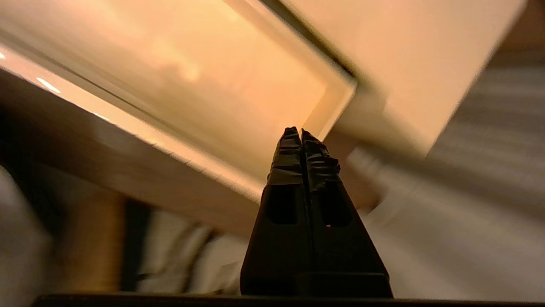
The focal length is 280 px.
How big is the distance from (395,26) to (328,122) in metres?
0.16

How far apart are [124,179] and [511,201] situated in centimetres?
91.9

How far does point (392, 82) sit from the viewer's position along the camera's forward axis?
0.38m

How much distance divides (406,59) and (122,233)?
0.75 metres

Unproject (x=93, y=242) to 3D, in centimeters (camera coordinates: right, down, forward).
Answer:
(-46.3, 22.3, 69.1)

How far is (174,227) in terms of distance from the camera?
757 mm

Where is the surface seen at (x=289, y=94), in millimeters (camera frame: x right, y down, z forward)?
(26, -105, 473)

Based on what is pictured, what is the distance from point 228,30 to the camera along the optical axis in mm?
412

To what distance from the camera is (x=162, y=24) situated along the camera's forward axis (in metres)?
0.38

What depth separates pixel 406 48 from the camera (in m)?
0.37

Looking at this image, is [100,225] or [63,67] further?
[100,225]

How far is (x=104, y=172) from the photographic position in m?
0.67

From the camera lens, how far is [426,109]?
1.356 ft

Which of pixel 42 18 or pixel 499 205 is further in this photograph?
pixel 499 205

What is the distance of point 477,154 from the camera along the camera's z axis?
2.263 feet

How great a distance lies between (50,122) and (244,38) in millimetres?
502

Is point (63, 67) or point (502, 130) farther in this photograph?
point (502, 130)

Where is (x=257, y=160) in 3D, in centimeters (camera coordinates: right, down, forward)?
(-3.0, 1.0, 48.4)

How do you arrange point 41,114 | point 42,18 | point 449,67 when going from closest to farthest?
point 42,18 → point 449,67 → point 41,114

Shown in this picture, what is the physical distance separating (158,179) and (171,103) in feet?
1.20

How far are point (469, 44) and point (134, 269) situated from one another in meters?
0.90

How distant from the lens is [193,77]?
41.4cm

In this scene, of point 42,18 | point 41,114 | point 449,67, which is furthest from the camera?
point 41,114
